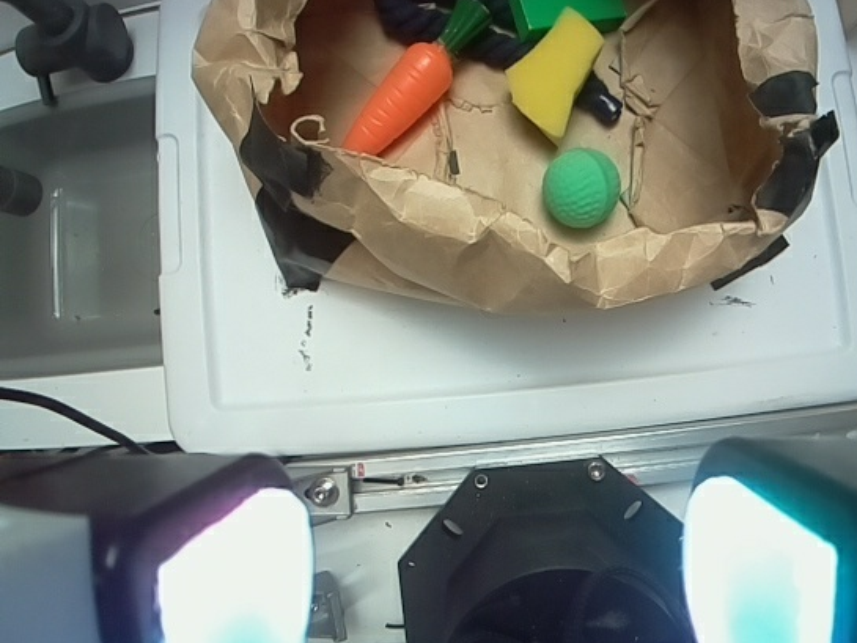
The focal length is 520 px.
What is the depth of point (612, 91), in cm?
29.7
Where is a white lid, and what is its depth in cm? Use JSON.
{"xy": [519, 368], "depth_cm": 28.0}
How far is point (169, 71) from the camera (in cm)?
29.7
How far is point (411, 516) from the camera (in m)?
0.281
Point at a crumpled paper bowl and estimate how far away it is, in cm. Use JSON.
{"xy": [442, 224], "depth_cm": 18.6}
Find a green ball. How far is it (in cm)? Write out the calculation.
Position in the image: (582, 187)
Opposite edges: (581, 148), (581, 230)
Apparent size = 230 - 148 = 82 px
True size ≈ 4.2 cm
Depth = focal length · true size / apparent size = 520 · 4.2 / 82 = 26.6 cm
